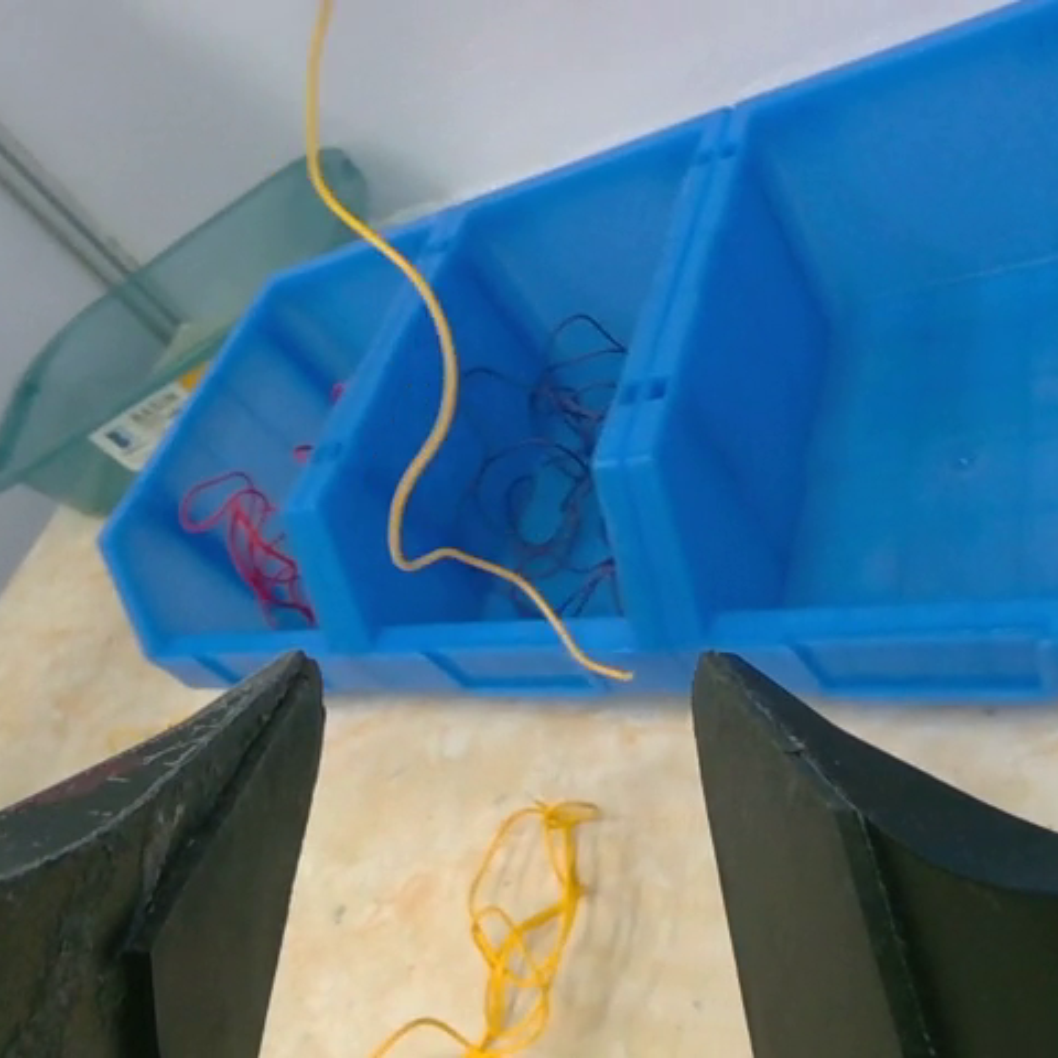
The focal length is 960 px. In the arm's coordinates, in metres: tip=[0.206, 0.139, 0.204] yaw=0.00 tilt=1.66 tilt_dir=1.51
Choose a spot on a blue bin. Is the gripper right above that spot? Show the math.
Blue bin: pixel (889, 512)
Where the gripper would land: (873, 1043)
Gap right in the image ≈ 0.057 m
Gap up in the image ≈ 0.180 m
Image right, in the arm's axes = (cos(yaw), sin(yaw)) = (cos(0.00), sin(0.00)) = (1.000, 0.000)
Image up, in the arm's axes = (-sin(yaw), cos(yaw)) = (0.000, 1.000)
Move = gap right × image right + gap up × image up = 0.057 × (1.000, 0.000) + 0.180 × (0.000, 1.000) = (0.057, 0.180) m
Goal = tip + move = (0.206, 0.139) + (0.057, 0.180) = (0.263, 0.319) m
Distance to move = √(0.057² + 0.180²) = 0.189 m
Lined up (within 0.02 m)? 0.189 ≥ 0.02, so no
